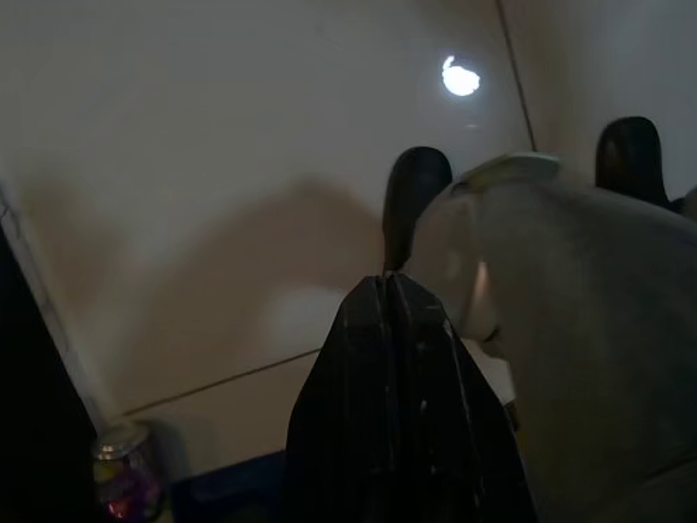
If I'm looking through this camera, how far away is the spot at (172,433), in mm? approx. 620 millimetres
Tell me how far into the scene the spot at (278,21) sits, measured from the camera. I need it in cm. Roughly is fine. approx. 55 centimetres
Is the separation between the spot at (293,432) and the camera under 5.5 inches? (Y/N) Y
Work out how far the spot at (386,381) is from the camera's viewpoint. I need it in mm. approx. 78 millimetres
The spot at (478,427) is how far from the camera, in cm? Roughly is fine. approx. 7 centimetres
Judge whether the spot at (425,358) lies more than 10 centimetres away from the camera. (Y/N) N
